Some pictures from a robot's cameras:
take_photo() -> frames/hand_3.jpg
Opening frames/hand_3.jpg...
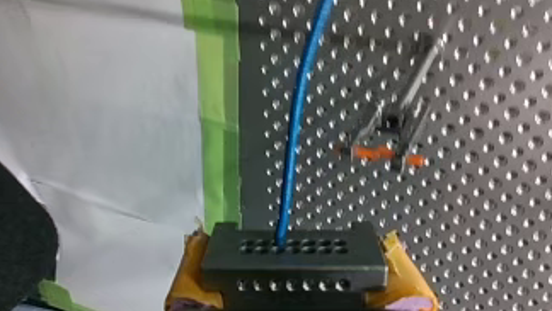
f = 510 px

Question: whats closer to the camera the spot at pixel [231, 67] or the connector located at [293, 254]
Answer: The connector located at [293, 254]

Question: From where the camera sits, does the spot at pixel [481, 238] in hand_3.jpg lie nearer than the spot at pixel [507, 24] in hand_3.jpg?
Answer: No

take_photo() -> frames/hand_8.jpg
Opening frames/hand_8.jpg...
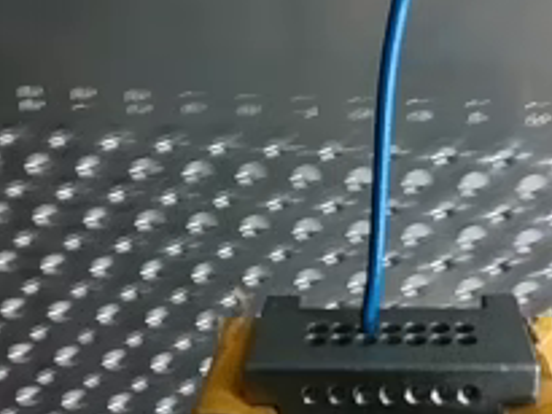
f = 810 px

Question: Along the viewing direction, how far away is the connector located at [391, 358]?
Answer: About 11.4 centimeters

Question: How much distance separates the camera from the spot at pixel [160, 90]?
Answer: About 29.4 centimeters

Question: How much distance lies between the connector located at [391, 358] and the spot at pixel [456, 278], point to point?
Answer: About 18.0 centimeters

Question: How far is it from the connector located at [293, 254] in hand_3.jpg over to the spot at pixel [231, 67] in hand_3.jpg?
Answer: About 33.7 centimeters

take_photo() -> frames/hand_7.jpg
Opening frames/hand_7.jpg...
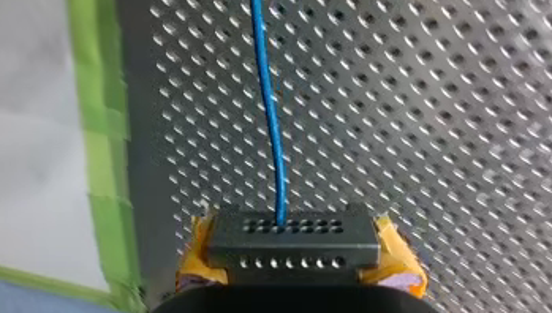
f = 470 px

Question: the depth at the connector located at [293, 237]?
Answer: About 11.7 centimeters

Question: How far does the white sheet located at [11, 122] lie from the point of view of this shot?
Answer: About 44.0 centimeters

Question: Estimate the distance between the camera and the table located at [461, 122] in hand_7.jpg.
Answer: About 33.0 centimeters

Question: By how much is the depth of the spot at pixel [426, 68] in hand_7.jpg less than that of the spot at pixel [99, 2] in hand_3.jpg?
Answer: 14.7 centimeters

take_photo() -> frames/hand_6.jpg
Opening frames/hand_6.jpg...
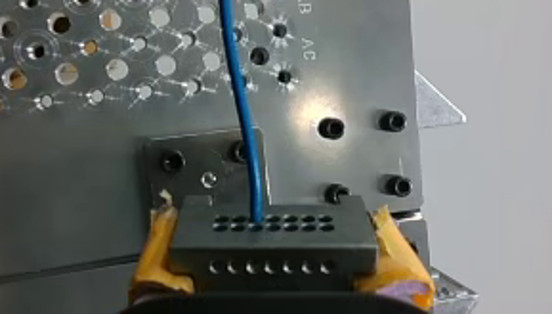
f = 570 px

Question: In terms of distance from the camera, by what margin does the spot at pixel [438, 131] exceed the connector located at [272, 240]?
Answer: About 20.0 centimeters

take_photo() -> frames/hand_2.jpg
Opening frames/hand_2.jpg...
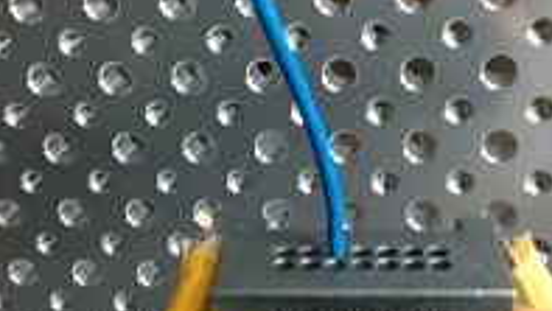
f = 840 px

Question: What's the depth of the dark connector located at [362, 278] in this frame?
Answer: About 11.6 centimeters

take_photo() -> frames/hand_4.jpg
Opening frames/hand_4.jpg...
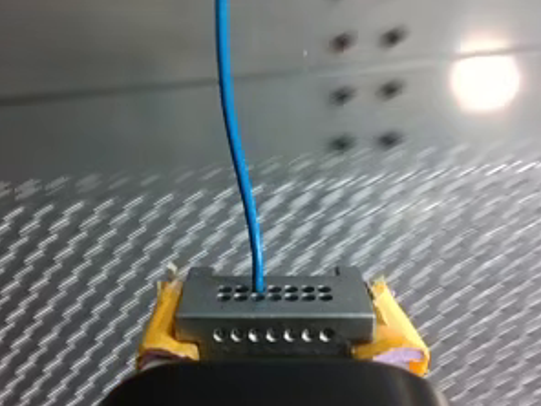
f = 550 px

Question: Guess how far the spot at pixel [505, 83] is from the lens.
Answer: About 34.7 centimeters

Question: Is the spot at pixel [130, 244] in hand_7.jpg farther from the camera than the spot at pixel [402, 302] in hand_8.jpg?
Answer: Yes

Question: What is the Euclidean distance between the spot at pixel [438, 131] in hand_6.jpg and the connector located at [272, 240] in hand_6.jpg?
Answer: About 22.0 centimeters

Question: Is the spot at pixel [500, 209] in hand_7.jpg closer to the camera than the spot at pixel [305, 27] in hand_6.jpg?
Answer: No

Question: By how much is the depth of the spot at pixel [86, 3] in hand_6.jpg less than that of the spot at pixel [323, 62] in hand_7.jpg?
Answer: 10.6 centimeters

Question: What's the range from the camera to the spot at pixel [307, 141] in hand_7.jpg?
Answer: About 36.7 centimeters

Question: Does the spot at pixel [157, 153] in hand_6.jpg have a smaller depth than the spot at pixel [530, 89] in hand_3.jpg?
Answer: Yes

